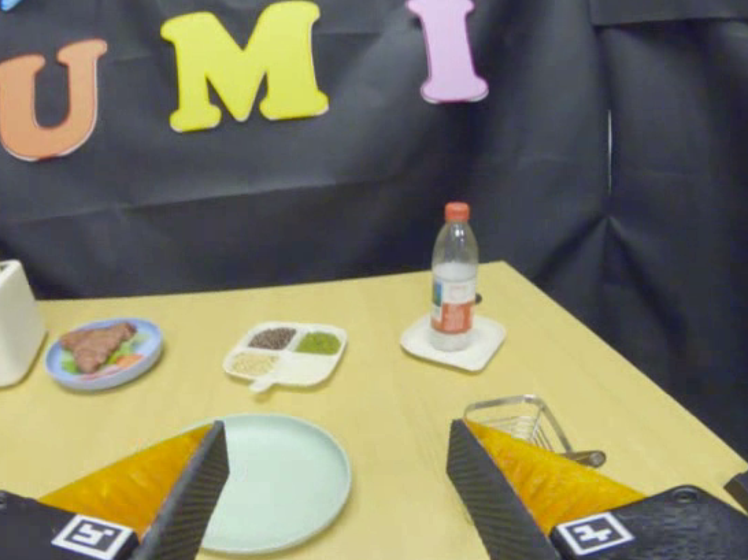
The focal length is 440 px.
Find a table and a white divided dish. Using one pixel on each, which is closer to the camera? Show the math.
Table: at (404, 557), depth ≈ 26.1 cm
White divided dish: at (285, 353), depth ≈ 60.9 cm
Comparison: 26.1 < 60.9
Closer to the camera: table
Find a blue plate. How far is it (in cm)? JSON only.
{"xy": [104, 353], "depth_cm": 57.0}
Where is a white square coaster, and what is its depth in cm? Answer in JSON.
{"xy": [465, 359], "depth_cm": 56.3}
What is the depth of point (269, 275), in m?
1.008
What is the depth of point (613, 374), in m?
0.474
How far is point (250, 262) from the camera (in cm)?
99.4
